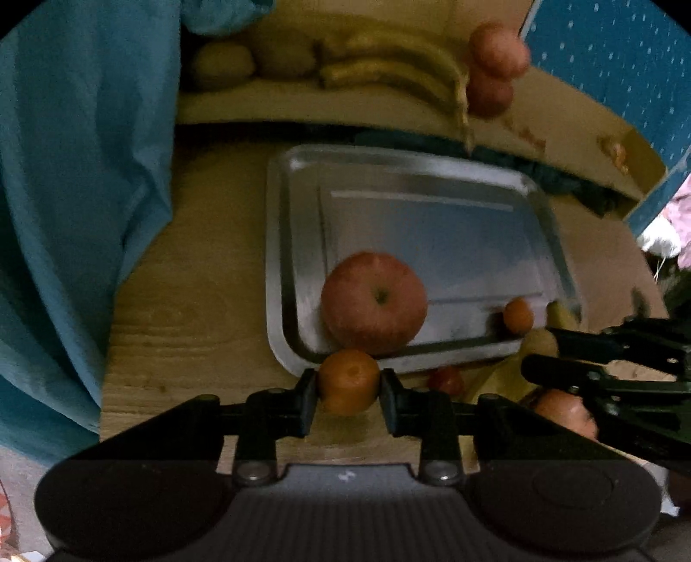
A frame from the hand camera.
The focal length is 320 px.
the surface at (117, 199) depth from viewpoint (centimetres): 19.0
the bananas at pixel (389, 71) depth estimate (centimetres): 25.2
the bananas at pixel (389, 71) → the orange at pixel (349, 381) length (centimetres): 28.5
depth at the surface at (324, 67) (centimetres): 23.7
the orange at pixel (349, 381) distance to camera (centimetres): 13.9
